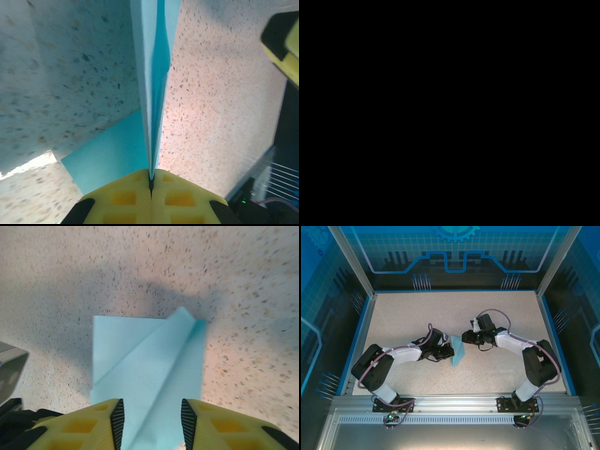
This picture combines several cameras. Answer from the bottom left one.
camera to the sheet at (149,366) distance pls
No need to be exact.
189mm
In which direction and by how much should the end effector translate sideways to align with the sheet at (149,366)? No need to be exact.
2mm to the left
